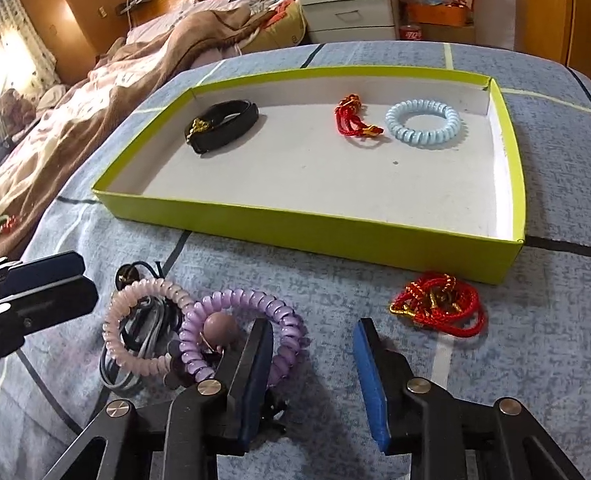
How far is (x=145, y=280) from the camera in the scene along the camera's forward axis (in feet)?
0.482

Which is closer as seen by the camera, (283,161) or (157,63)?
(283,161)

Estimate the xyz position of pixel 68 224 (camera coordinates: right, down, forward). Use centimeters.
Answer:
(-22.4, -1.7, 24.5)

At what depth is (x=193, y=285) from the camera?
158 millimetres

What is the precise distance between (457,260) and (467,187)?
2.44 inches

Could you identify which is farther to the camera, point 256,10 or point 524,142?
point 256,10

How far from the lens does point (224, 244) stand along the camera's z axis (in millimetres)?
170

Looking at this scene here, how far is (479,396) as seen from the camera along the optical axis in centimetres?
9.1

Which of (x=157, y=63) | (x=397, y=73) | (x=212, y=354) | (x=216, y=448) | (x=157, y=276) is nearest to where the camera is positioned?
(x=216, y=448)

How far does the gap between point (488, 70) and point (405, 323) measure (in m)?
0.263

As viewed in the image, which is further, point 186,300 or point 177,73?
point 177,73

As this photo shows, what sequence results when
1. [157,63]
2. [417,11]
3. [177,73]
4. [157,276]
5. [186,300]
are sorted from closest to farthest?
[186,300] < [157,276] < [177,73] < [157,63] < [417,11]

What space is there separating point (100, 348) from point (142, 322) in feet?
0.125

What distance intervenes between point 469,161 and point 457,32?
143.7 centimetres

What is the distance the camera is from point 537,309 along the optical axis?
101 millimetres

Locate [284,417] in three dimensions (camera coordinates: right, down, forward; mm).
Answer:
(-5, 70, 108)

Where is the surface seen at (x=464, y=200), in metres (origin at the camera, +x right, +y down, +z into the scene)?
(0.089, -0.021, 0.144)

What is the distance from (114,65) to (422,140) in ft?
5.388

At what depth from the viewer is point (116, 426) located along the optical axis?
57 millimetres

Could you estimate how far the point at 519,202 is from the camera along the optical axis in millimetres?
102

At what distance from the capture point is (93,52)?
4.939 feet

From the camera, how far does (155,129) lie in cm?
25.0

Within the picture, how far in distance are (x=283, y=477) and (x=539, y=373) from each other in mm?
110
